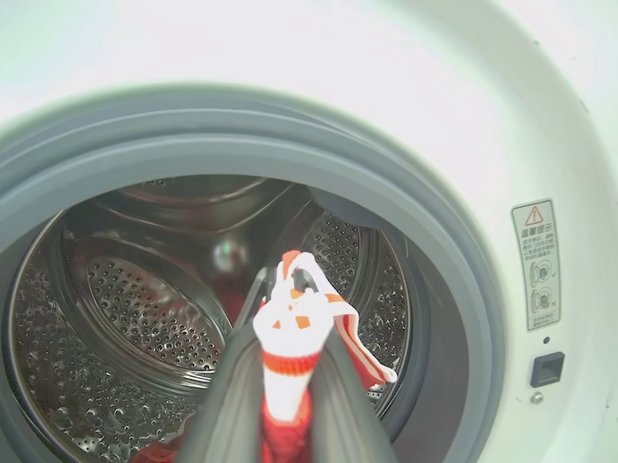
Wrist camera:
### Estimate depth: pixel (55,83). Answer in metres.
0.097 meters.

### Estimate depth: pixel (412,98). Answer in metres.
0.124 meters.

### Estimate depth: pixel (19,415). Answer in metres.
0.179 meters.

### Estimate depth: pixel (158,82). Answer in metres.
0.104 meters.

### Estimate depth: pixel (546,407). Answer in metres.
0.180 meters.

### Estimate depth: pixel (483,414). Answer in metres.
0.167 meters.

### Could you estimate how far pixel (555,47) is from the camera? Answer in metres.
0.123 meters.

